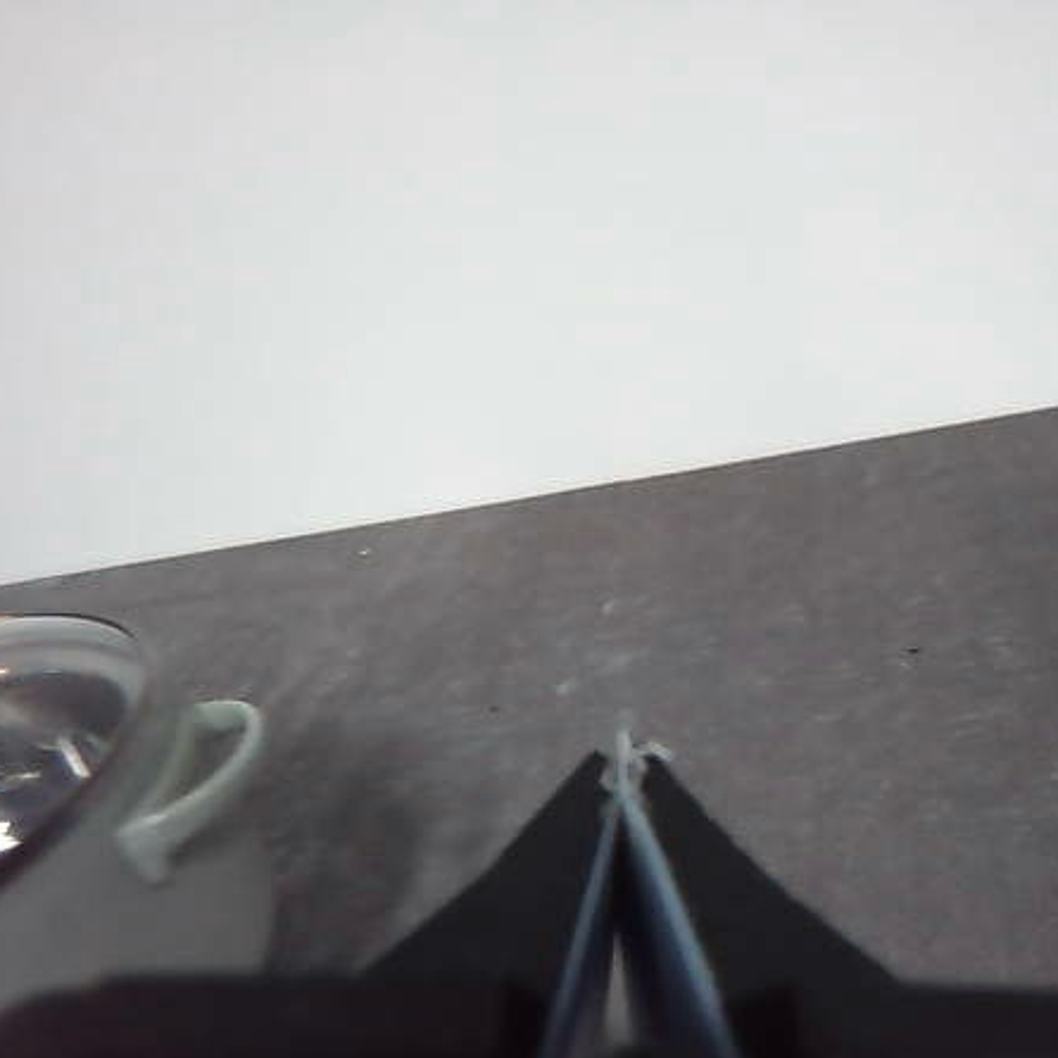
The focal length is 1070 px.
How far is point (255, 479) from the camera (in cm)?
83.3
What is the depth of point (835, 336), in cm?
74.2
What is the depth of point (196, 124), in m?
0.70
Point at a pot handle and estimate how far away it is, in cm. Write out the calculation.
Location: (162, 821)
Edges: (143, 879), (244, 701)
Apparent size = sqrt((244 - 143)^2 + (879 - 701)^2) = 205 px
Physical size ≈ 7.1 cm
Depth = focal length * physical size / apparent size = 1070 * 7.1 / 205 = 37.1 cm
